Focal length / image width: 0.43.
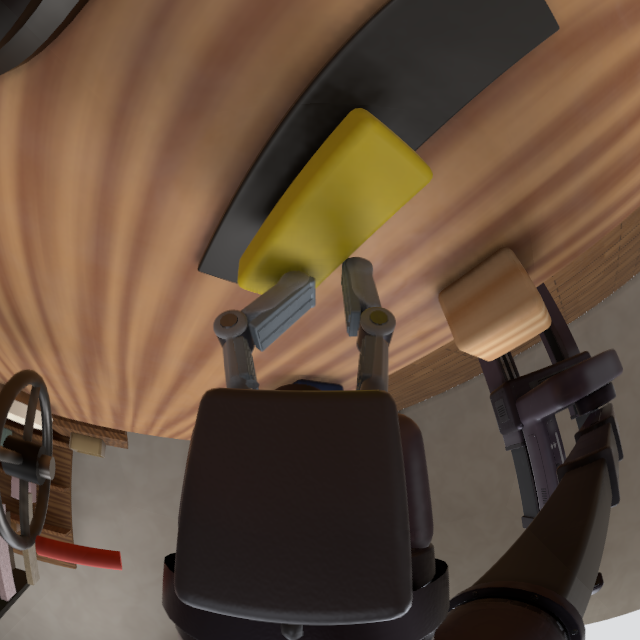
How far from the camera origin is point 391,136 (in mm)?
70

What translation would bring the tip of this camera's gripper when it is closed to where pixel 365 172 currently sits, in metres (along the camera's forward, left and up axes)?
(-0.040, -0.018, 0.032)

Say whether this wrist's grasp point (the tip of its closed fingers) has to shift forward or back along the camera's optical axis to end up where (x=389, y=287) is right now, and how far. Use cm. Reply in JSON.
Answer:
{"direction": "forward", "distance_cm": 9.6}

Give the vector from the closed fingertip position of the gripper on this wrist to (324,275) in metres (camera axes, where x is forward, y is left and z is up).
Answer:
(0.000, -0.005, 0.005)

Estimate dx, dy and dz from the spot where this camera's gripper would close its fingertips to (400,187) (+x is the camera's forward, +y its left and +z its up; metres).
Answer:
(-0.034, -0.031, 0.031)

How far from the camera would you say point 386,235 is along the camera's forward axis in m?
0.17

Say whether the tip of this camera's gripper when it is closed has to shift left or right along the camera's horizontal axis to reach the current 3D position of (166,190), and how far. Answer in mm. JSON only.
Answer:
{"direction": "left", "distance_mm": 77}

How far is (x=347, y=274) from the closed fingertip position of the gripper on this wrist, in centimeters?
1.7

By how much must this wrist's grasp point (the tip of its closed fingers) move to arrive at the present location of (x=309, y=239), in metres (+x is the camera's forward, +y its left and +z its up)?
(-0.018, 0.001, 0.016)

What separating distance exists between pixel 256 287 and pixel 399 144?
3.26 inches

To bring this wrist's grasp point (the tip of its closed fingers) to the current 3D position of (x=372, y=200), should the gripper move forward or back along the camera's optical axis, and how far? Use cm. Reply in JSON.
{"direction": "back", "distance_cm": 3.0}

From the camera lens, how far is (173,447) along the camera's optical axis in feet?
8.60

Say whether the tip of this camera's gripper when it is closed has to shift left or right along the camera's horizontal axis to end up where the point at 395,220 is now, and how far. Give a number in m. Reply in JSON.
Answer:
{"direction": "right", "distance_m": 0.050}

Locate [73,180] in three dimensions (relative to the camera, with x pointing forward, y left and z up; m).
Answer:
(0.093, 0.135, 0.076)

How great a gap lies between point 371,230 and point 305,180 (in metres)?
0.03

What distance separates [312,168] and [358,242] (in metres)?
0.04

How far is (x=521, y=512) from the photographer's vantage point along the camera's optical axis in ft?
6.93

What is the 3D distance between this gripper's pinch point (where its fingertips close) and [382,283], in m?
0.10

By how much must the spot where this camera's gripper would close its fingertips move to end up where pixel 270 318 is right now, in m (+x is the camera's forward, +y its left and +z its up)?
(-0.020, 0.015, -0.014)

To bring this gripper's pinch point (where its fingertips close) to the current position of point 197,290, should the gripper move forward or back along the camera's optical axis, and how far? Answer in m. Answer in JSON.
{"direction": "forward", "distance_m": 0.069}
